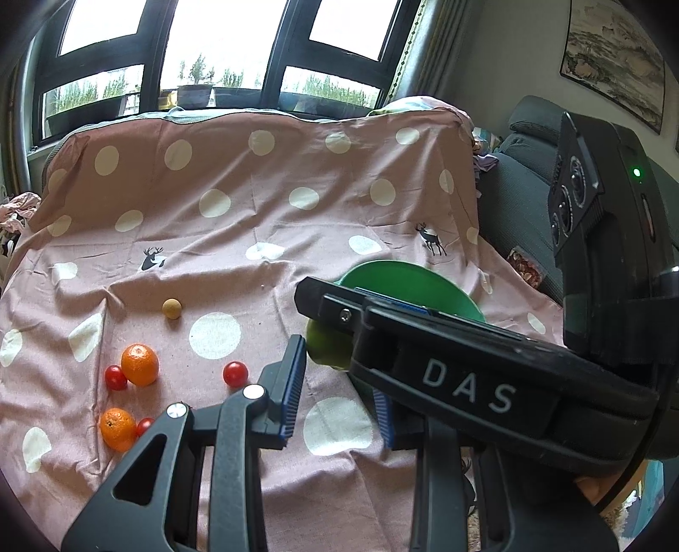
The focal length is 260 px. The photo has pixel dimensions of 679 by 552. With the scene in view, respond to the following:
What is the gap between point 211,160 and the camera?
48.2 centimetres

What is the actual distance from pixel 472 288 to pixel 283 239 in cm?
39.0

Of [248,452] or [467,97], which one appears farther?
[467,97]

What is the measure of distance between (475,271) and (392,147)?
385 millimetres

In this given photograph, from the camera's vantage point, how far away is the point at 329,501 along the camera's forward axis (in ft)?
0.527

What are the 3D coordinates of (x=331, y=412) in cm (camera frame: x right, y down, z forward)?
(-0.9, 13.3, 23.3)

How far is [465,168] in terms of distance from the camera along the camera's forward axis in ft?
2.097

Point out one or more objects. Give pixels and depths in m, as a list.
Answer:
- mango [326,350]: 0.110 m
- small tan fruit [172,307]: 0.278 m
- dark sofa [526,203]: 0.649 m
- bowl [402,280]: 0.371 m

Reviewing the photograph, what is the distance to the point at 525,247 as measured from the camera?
0.608 meters

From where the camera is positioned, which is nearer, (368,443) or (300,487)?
(300,487)

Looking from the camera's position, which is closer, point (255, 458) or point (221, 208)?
point (255, 458)

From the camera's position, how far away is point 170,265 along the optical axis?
0.317 m

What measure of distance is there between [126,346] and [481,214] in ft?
2.944

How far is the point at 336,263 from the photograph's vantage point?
0.450 m

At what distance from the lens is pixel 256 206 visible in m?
0.493

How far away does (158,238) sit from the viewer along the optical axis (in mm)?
383

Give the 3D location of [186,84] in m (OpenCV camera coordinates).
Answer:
(-0.716, -0.896, 0.791)

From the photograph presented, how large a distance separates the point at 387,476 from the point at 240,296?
28.2cm
